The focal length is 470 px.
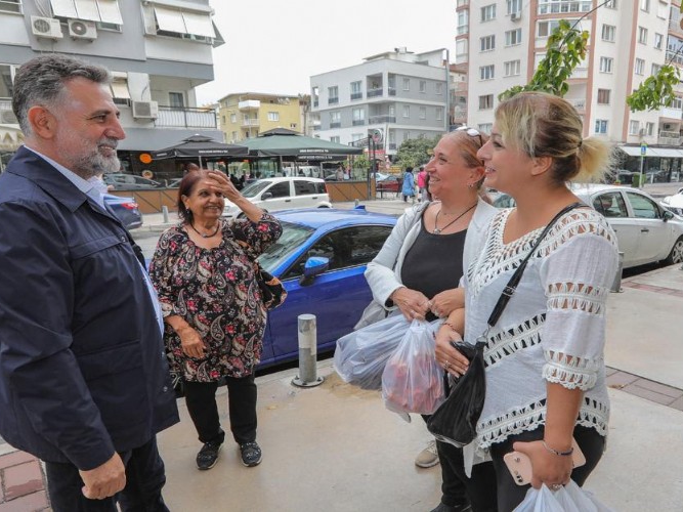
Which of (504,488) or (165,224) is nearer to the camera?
(504,488)

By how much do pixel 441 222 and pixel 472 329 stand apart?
2.66 feet

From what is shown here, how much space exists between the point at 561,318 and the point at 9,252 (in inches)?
59.5

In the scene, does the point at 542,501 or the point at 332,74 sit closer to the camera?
the point at 542,501

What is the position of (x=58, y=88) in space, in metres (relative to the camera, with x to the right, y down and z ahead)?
(-0.91, -0.54, 1.45)

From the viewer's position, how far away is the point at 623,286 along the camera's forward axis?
22.5ft

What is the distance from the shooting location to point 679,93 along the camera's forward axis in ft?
151

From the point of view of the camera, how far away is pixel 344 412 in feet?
11.1

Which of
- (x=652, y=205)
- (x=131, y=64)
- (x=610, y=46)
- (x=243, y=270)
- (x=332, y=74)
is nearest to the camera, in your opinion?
(x=243, y=270)

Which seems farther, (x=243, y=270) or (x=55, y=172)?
(x=243, y=270)

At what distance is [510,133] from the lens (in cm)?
142

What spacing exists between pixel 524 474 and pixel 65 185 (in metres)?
1.67

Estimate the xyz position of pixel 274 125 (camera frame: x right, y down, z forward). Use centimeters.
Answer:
(-966, -1885, 6686)

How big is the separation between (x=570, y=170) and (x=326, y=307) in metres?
3.00

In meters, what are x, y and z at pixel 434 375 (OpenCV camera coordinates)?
(0.39, 0.50, 1.99)

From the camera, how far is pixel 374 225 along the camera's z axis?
15.5 feet

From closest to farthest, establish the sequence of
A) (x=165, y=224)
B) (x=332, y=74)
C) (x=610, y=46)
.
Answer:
(x=165, y=224)
(x=610, y=46)
(x=332, y=74)

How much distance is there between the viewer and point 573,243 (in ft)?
4.23

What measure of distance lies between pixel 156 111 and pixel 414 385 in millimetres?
21073

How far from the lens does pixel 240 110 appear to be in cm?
6452

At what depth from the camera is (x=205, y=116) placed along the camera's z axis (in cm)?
2221

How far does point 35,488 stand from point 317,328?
7.74 feet

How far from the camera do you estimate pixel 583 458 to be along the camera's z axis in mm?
1393
